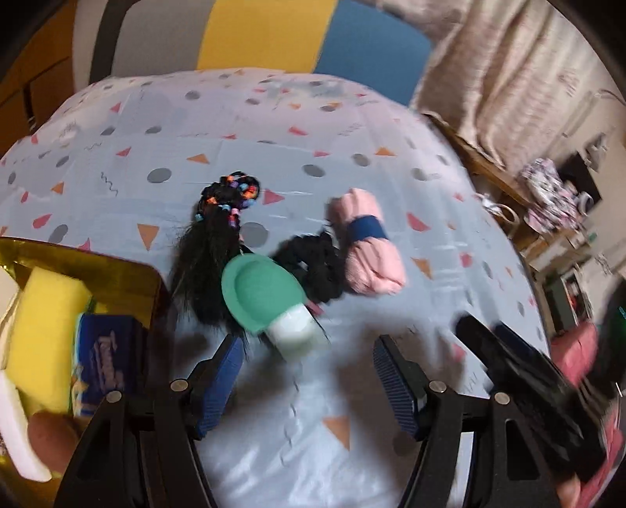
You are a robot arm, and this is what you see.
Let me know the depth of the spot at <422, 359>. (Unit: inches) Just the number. 8.3
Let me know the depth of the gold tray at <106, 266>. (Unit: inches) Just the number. 4.8
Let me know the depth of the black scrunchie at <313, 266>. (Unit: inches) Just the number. 7.5
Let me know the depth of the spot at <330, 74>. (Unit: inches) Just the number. 22.6
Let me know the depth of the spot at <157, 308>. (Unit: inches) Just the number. 4.5
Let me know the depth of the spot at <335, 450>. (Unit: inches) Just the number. 5.9
